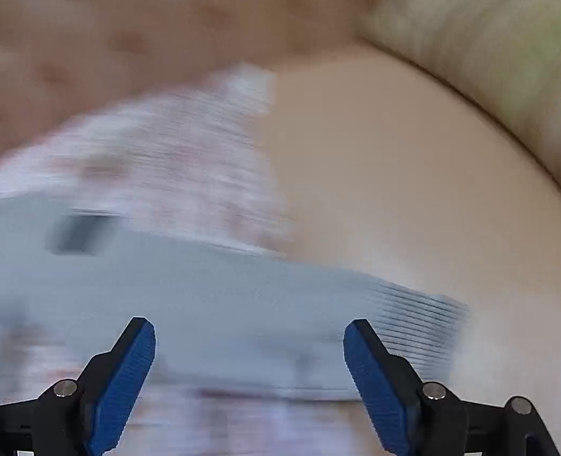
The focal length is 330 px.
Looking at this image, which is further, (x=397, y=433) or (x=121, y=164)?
(x=121, y=164)

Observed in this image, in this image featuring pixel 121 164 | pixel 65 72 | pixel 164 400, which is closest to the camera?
pixel 164 400

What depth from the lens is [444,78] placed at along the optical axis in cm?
37.2

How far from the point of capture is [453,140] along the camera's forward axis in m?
0.315

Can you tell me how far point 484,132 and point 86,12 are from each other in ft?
1.845

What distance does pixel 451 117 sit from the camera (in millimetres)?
339

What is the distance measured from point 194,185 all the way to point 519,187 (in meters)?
0.327

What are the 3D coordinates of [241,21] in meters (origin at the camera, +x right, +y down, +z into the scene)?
(-0.055, -0.331, 0.450)

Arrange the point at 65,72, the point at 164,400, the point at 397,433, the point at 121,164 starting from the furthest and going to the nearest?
the point at 65,72
the point at 121,164
the point at 164,400
the point at 397,433

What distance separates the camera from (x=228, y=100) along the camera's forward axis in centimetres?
38.8

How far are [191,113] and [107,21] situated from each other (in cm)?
22.6

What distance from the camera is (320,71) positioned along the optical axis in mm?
436

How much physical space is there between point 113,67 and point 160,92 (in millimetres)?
100

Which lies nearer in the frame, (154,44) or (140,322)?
(140,322)

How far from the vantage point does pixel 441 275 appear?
228mm

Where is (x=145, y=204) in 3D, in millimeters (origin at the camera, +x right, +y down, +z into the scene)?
(-124, -22, 285)

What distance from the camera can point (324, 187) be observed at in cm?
29.2

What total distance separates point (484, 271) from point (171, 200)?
27.7cm

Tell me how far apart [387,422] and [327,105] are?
0.361 m

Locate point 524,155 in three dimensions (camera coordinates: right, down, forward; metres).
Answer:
(0.280, -0.082, 0.291)

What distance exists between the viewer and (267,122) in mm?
357

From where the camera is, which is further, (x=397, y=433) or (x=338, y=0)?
(x=338, y=0)

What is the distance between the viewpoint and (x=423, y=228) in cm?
25.5
